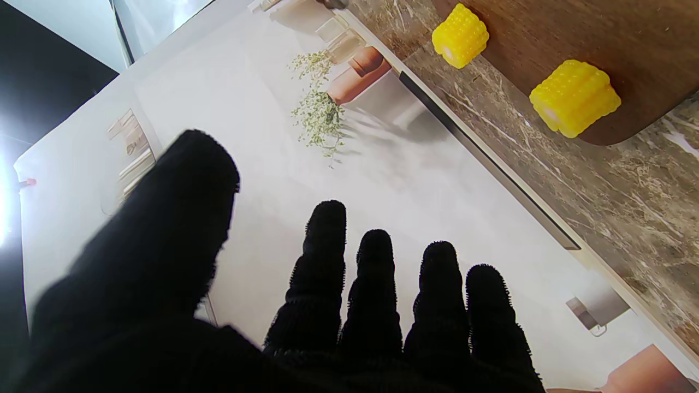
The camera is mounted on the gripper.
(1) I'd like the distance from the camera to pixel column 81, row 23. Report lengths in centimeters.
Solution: 238.6 centimeters
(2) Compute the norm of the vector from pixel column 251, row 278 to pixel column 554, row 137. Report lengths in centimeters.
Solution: 61.3 centimeters
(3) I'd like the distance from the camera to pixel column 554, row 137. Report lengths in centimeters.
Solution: 31.0 centimeters
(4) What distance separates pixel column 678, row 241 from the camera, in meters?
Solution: 0.250 meters
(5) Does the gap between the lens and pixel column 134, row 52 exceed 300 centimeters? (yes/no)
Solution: no
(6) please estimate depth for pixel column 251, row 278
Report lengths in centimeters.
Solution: 66.8 centimeters
